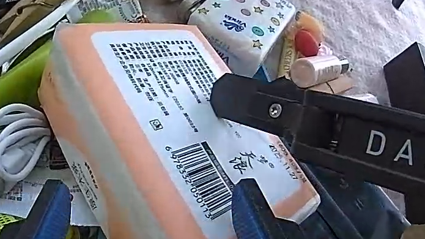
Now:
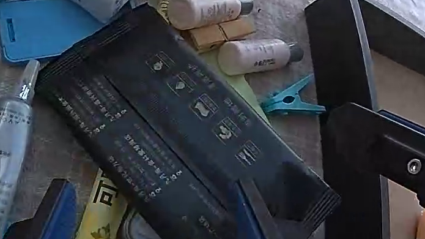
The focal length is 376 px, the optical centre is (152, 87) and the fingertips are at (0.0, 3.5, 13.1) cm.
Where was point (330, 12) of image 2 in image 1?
[406, 69]
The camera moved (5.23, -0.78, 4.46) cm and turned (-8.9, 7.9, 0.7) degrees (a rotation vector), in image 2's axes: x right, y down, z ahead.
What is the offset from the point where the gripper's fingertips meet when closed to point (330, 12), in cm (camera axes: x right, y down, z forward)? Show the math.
Match in image 1: (406, 69)
Lens distortion: too large to triangulate
Depth by eye ~ 25.9 cm
Right of the camera ~ 13.5 cm
Down from the camera ~ -5.7 cm
Offset = (right, down, depth) - fingertips = (13.5, -5.7, 25.9) - (0.0, 3.5, 13.1) = (13.5, -9.2, 12.8) cm
Would closing now pinch that exact spot? no
